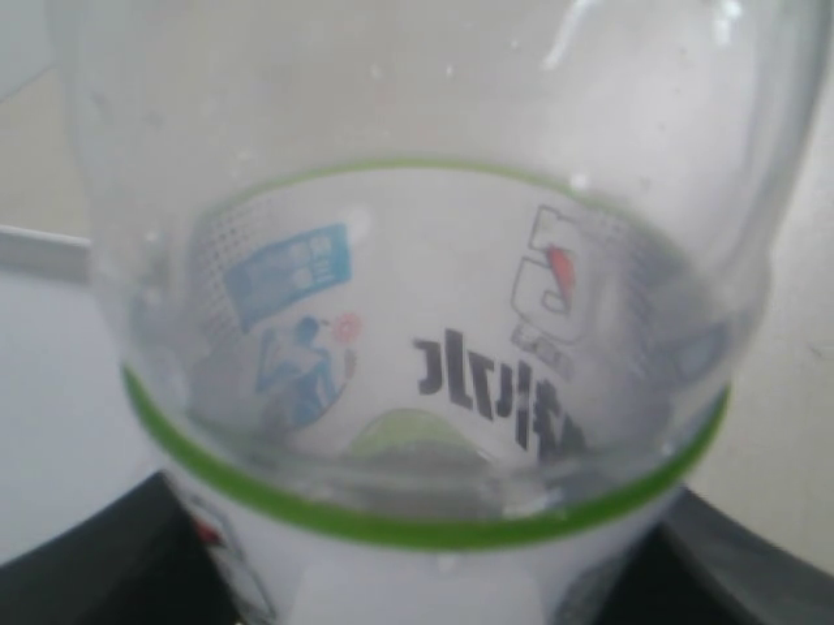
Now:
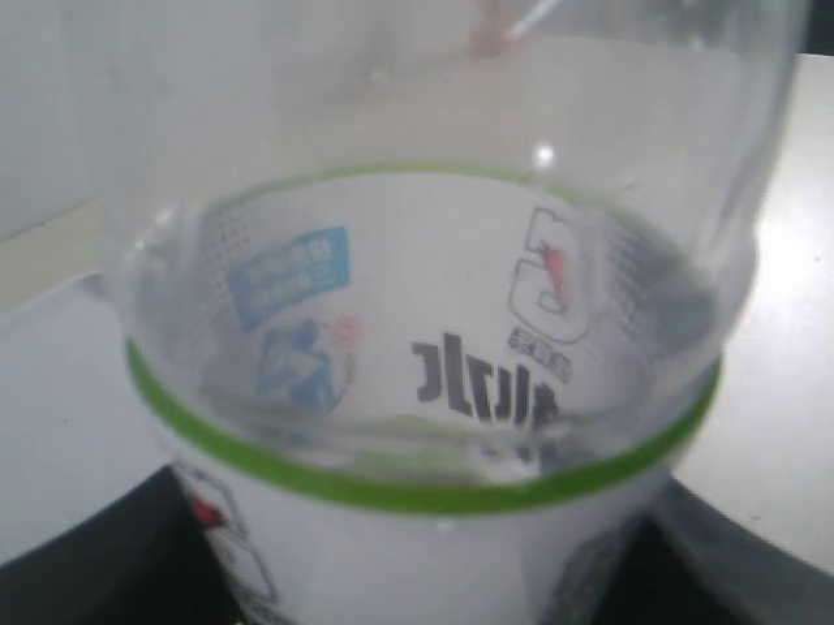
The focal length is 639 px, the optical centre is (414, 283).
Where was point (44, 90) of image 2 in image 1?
out of view
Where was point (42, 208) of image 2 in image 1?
out of view
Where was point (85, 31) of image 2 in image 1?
out of view
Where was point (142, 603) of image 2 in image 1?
on the gripper
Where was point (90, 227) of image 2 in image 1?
out of view
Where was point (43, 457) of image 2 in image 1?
out of view
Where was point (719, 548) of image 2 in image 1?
on the gripper
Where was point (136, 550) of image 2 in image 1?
on the gripper
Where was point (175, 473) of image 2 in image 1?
on the gripper
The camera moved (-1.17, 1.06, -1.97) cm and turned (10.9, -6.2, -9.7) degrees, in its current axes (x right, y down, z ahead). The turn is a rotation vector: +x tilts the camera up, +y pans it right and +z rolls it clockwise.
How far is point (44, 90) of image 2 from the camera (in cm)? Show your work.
Match in image 1: out of view, so can't triangulate
Depth by eye ≈ 43.3 cm
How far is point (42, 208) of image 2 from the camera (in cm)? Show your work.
Match in image 1: out of view, so can't triangulate
Depth by eye ≈ 45.8 cm
